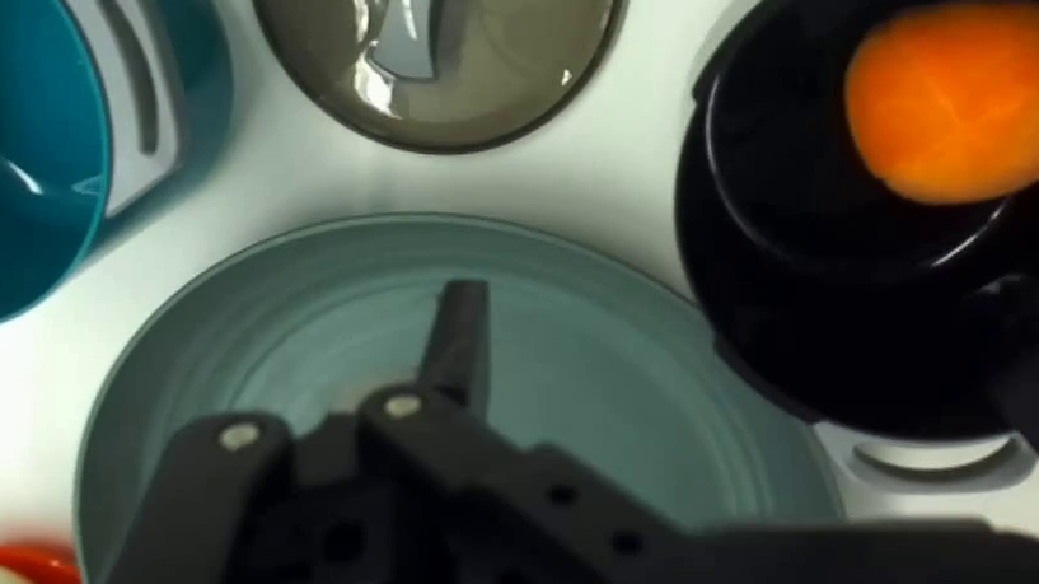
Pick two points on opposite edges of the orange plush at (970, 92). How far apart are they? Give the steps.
True size ≈ 5.0 cm
Endpoints: (958, 3), (986, 198)
Size in pixels = sqrt((986 - 958)^2 + (198 - 3)^2) = 197 px
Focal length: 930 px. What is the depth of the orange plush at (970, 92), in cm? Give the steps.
Distance from the camera = focal length * true size / size in pixels = 930 * 5.0 / 197 = 23.6 cm
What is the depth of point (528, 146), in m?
0.292
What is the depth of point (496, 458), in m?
0.099
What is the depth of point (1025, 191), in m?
0.264
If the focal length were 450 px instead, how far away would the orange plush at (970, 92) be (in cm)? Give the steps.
Distance from the camera = focal length * true size / size in pixels = 450 * 5.0 / 197 = 11.4 cm
